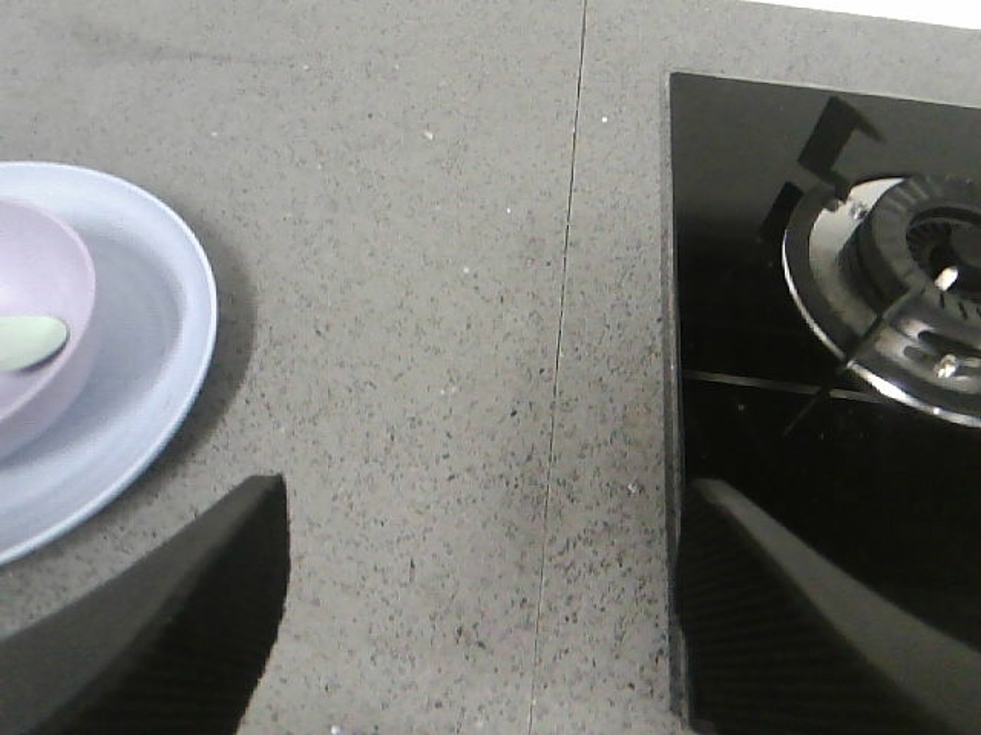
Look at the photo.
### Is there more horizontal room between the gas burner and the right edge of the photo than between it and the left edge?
no

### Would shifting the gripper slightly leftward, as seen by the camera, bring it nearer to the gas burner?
no

